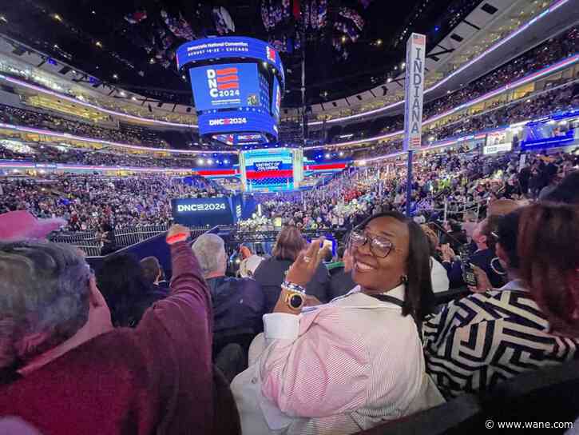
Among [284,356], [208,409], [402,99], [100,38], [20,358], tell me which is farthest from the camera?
[402,99]

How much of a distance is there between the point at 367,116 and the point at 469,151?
19.6m

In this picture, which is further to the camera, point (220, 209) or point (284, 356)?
point (220, 209)

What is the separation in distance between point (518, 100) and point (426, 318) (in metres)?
24.2

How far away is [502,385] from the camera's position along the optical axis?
0.73 metres

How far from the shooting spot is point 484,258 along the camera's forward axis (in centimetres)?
189

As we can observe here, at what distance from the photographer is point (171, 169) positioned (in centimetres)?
3284

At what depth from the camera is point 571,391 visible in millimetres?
743

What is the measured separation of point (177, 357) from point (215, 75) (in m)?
12.0

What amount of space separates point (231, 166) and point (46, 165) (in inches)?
662

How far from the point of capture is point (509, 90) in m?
17.9

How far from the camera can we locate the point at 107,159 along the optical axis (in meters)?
25.7

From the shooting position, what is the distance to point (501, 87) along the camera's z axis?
57.5 feet

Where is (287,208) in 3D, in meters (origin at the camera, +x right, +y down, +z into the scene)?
(-0.12, -0.68, 17.23)

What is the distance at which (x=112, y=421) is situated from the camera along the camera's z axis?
56cm

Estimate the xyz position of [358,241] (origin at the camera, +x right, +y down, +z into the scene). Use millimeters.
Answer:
(377, 128, 1258)

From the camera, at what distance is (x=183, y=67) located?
32.7 ft

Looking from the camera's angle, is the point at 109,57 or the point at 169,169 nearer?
the point at 109,57

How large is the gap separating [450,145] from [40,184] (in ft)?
120

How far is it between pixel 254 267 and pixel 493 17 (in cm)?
2186

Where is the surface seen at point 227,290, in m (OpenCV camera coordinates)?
(-0.50, 0.59, 1.86)

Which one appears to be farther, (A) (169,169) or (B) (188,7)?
(A) (169,169)

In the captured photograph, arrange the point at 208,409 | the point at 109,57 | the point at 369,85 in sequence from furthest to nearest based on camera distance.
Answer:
the point at 369,85, the point at 109,57, the point at 208,409
